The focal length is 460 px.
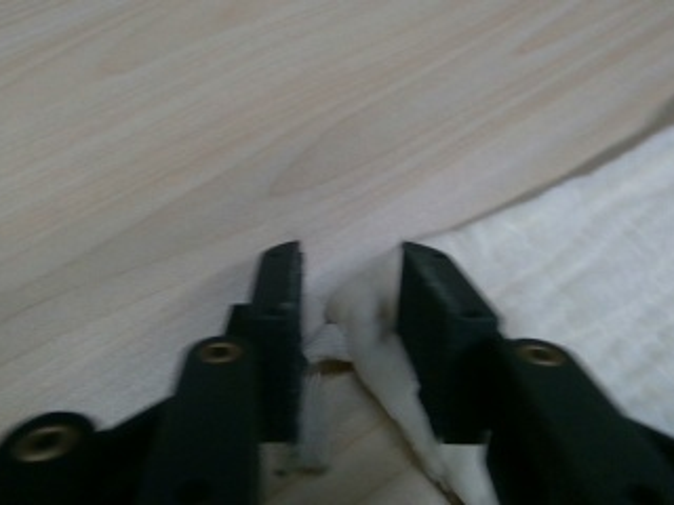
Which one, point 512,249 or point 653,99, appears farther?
point 653,99

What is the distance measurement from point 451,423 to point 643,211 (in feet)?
0.321

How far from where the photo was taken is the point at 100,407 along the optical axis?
101 millimetres

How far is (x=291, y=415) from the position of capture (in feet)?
0.253

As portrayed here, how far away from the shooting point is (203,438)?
2.09 inches

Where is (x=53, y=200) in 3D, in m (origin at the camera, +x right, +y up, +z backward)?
(-0.078, 0.014, -0.122)

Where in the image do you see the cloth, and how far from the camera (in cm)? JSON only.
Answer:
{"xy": [603, 274], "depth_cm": 12.5}

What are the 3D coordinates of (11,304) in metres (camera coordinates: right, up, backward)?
(-0.081, -0.013, -0.109)

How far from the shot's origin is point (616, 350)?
4.57 inches

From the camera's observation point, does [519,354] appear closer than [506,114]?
Yes

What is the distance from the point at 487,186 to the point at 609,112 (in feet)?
0.172

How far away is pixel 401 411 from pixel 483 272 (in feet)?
0.140

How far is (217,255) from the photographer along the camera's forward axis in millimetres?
119

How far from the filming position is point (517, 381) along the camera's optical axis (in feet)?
0.210

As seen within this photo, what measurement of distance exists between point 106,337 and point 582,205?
5.23 inches

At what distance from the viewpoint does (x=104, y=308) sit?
111 mm

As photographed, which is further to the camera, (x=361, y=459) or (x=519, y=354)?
(x=361, y=459)

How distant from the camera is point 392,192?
13.1 cm
